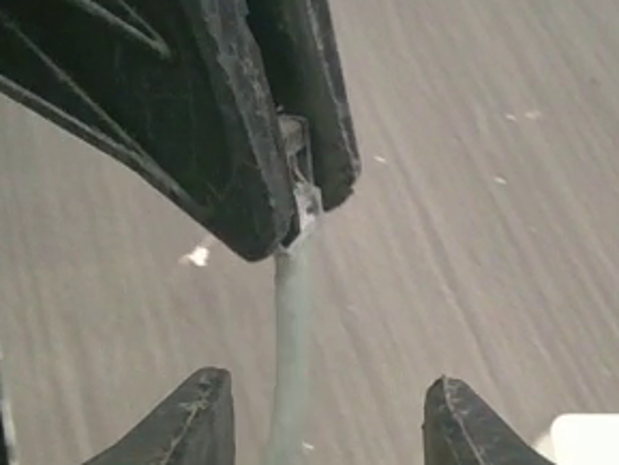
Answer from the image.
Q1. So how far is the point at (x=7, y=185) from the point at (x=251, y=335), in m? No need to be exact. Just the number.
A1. 0.14

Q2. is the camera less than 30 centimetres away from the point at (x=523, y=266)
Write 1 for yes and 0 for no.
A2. 0

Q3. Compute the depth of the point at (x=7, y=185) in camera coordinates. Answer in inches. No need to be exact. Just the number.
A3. 18

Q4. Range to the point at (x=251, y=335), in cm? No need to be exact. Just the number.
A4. 44

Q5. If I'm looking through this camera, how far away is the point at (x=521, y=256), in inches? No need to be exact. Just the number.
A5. 20

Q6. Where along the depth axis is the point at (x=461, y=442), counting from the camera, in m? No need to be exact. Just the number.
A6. 0.11

